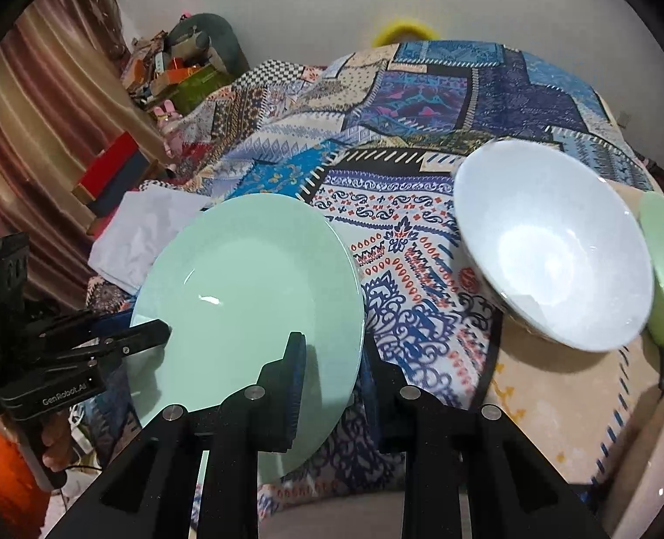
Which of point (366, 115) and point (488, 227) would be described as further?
point (366, 115)

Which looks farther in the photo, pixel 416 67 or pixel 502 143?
pixel 416 67

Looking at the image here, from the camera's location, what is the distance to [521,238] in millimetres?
150

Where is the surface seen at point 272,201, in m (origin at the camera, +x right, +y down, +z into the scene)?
(-0.039, -0.046, 0.174)

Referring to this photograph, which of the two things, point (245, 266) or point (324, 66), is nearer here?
point (245, 266)

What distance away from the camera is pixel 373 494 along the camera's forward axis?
9.6 cm

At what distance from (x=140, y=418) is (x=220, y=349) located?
86mm

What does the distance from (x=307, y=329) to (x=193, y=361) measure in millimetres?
87

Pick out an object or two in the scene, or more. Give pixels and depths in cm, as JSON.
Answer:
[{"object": "white bowl", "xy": [553, 249], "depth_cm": 13.8}]

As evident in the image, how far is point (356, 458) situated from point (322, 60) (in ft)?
5.197

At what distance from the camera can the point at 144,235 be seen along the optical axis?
53.7 centimetres

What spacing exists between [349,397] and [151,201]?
682 millimetres

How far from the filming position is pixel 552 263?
5.30 inches

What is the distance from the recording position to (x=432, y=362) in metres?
0.124

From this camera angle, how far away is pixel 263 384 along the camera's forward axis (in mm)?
85

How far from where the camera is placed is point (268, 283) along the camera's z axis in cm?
15.7

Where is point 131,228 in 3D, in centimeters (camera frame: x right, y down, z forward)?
(-51.4, -11.1, 54.7)

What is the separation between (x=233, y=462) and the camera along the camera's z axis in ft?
0.161
